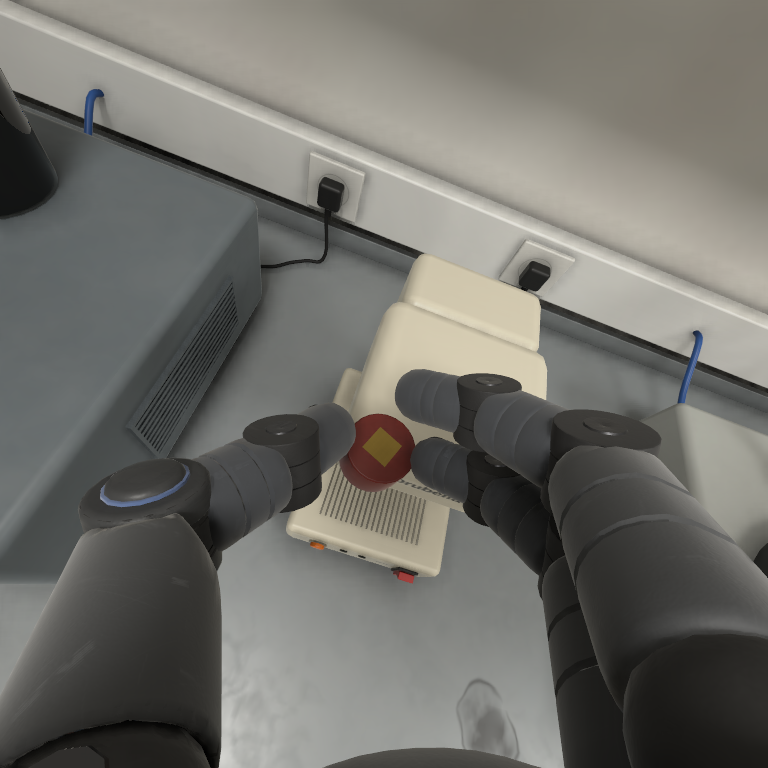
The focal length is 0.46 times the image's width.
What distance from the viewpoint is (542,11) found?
1.285 ft

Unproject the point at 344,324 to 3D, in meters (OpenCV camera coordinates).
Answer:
(-0.066, -0.099, 0.622)

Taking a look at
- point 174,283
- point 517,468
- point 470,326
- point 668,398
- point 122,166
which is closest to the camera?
point 517,468

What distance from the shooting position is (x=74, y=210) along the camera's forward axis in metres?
0.370

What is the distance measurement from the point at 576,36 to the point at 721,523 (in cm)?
57.5

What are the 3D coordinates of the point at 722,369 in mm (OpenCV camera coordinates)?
(617, -26, 683)

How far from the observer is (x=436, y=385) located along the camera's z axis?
132mm

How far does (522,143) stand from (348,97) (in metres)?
0.240

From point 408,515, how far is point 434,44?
548mm

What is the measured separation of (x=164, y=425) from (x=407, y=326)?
0.293 metres

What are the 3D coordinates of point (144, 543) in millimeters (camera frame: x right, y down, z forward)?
(-45, 30, 70)

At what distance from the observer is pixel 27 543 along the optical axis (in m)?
0.262

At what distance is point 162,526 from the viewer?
75mm

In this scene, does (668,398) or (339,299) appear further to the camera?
(668,398)

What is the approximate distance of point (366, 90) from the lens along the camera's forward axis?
19.32 inches

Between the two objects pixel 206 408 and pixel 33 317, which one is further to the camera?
pixel 206 408

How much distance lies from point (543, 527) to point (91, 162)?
0.544 meters

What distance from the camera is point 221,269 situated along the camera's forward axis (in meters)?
0.409

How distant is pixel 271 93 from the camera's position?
523 mm

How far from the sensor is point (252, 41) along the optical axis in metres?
0.478

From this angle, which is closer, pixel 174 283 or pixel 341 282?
pixel 174 283

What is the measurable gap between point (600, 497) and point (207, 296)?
41.8 cm

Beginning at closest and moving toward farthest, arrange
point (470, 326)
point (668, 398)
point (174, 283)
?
1. point (470, 326)
2. point (174, 283)
3. point (668, 398)
